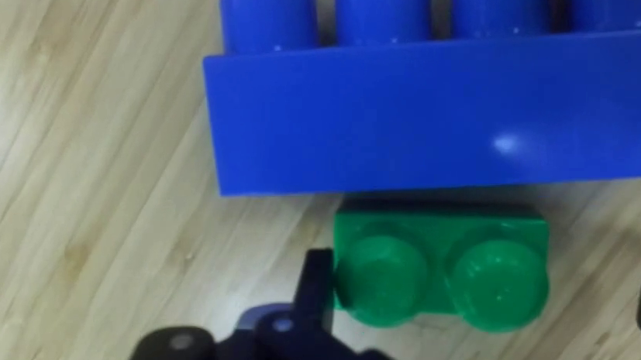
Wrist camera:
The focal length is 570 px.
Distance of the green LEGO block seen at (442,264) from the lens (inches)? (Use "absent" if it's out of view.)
6.1
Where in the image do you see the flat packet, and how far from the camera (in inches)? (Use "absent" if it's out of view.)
absent
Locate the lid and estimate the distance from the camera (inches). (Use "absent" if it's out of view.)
absent
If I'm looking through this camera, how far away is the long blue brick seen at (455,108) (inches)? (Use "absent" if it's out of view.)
5.5
